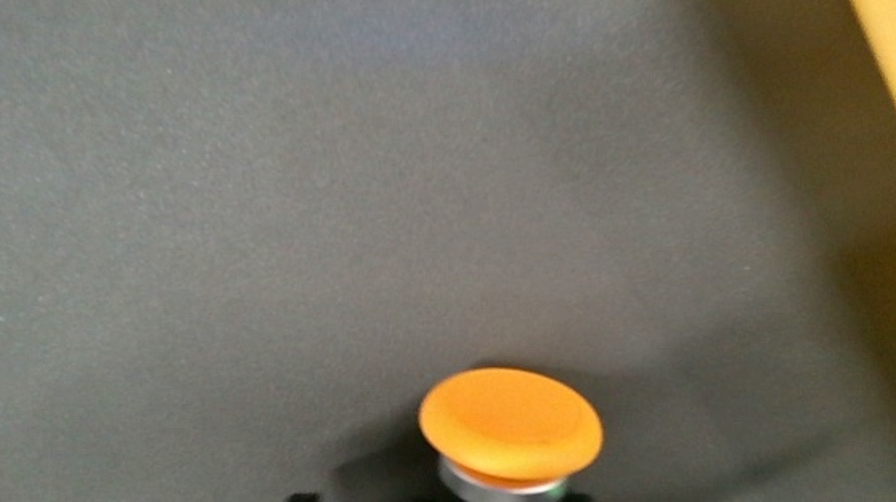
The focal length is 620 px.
Query: Can you estimate how wide the yellow button actually is? Answer in mm.
Result: 38
Query: If I'm looking through this camera, how far away is the yellow button? Answer in mm.
Result: 129
